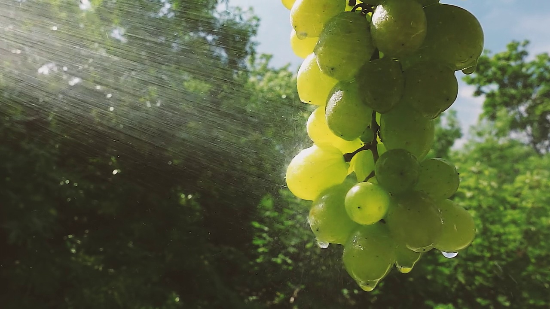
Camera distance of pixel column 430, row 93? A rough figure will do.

approx. 169 mm

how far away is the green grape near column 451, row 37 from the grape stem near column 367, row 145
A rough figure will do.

approx. 42 mm

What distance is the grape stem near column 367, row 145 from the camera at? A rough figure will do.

approx. 186 mm

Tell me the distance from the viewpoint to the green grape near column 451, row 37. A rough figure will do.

approx. 171 mm

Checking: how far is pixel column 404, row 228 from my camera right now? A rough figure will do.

approx. 168 mm

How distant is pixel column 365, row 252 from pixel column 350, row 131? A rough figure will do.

approx. 37 mm

